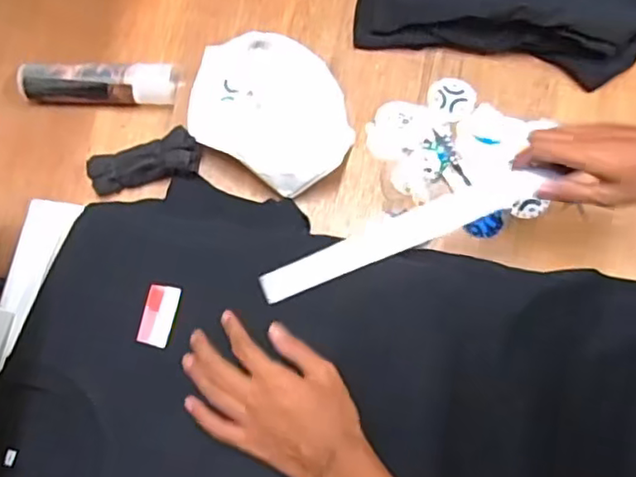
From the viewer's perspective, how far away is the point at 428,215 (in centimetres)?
58.4

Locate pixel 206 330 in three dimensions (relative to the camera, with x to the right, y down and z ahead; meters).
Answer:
(-0.104, 0.085, 0.574)

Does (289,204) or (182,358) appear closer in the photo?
(182,358)

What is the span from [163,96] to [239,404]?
0.404m

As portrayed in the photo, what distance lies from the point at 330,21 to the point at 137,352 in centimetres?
47.5

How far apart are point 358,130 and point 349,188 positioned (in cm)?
8.3

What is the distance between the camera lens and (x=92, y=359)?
56.9 centimetres

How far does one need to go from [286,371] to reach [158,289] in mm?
153

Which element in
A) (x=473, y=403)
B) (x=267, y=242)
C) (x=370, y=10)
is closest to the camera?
(x=267, y=242)

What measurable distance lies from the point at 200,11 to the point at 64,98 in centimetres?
20.5

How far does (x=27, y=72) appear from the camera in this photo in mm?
727

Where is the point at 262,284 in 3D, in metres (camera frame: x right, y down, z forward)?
(-0.054, 0.044, 0.590)

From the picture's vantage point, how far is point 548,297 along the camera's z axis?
640 millimetres

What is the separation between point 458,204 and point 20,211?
51.2 cm

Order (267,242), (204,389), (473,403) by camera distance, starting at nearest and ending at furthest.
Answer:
(204,389) → (267,242) → (473,403)

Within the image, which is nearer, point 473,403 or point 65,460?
point 65,460

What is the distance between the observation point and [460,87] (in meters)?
0.755

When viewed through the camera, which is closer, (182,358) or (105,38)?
(182,358)

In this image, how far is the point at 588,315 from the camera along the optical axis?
2.160ft

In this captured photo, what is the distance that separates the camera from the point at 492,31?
73.0cm

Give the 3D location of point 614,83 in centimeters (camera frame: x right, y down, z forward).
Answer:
(36.0, -18.8, 74.6)

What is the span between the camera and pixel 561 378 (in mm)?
667

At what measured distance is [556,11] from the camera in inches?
28.07
